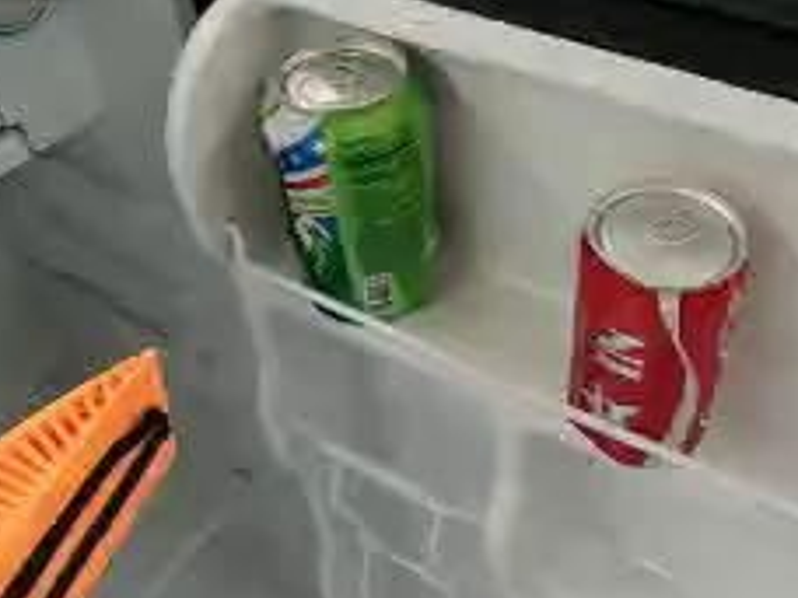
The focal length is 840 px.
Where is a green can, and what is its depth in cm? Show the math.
Location: (362, 194)
Opposite edges: (343, 26), (353, 305)
Size in pixels = sqrt((353 - 343)^2 + (305 - 26)^2) = 279 px
Actual size ≈ 11.8 cm
Depth = focal length * actual size / size in pixels = 840 * 11.8 / 279 = 35.5 cm
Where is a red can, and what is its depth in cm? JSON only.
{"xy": [652, 330], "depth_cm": 27.1}
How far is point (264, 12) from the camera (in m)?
0.345
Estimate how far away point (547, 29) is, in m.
0.297
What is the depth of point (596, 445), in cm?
32.9
